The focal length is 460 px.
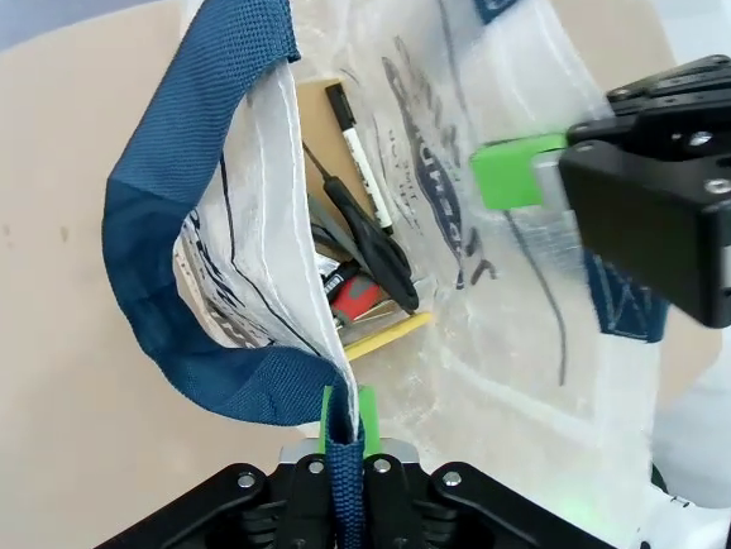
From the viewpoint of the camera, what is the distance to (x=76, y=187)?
336mm

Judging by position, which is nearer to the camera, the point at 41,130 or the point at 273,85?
the point at 273,85

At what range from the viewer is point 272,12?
0.10 m

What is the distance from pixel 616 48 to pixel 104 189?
657mm

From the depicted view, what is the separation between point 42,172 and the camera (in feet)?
1.06

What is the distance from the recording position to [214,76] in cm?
10.8

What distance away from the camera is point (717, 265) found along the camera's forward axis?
70mm

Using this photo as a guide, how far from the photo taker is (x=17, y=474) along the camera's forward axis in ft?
1.02

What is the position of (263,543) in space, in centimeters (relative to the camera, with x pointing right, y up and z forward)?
(-2.5, -6.5, 9.6)

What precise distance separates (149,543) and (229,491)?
2.3 centimetres

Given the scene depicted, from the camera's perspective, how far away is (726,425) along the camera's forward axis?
786 millimetres

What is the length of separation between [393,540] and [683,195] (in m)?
0.09

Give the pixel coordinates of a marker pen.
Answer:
(357,156)

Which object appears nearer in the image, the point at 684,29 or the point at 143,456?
the point at 143,456

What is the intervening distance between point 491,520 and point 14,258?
1.354 ft

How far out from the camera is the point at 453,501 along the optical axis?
9.1 cm

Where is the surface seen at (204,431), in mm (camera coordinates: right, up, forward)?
(-145, -140, 374)

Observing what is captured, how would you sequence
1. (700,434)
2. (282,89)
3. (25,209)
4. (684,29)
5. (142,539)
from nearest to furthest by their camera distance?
(142,539) → (282,89) → (25,209) → (684,29) → (700,434)
